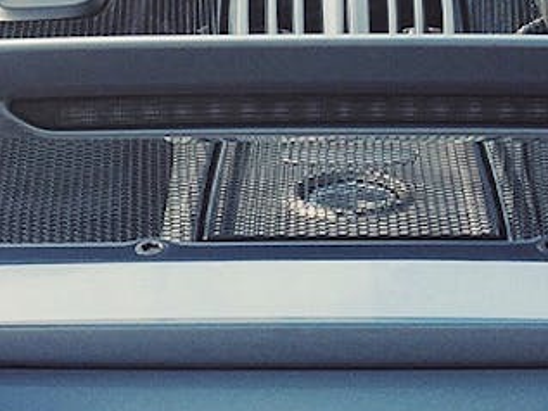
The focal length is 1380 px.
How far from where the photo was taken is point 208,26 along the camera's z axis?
195 cm

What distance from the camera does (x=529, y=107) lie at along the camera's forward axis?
85 cm

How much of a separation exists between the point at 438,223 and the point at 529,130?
368 millimetres

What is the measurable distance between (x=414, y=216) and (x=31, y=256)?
0.34 m

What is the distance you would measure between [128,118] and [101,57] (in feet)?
0.23

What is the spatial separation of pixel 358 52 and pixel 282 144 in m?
0.63

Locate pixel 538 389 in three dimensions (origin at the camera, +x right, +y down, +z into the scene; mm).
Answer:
(182, 126, 945)

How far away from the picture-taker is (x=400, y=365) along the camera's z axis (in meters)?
0.96

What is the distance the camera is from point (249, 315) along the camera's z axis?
3.28 feet

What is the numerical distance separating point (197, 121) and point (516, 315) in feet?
0.93

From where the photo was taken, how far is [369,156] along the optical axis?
1.39 m

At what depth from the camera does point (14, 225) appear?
1.28 meters

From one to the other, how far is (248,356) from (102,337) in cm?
11

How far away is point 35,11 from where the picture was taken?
190 centimetres

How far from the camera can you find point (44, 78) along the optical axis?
2.66ft

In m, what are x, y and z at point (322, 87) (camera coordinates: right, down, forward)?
(0.03, -0.07, 0.82)

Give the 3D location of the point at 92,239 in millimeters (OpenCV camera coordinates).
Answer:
(-161, 29, 1249)

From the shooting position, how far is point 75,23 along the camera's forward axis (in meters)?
1.92
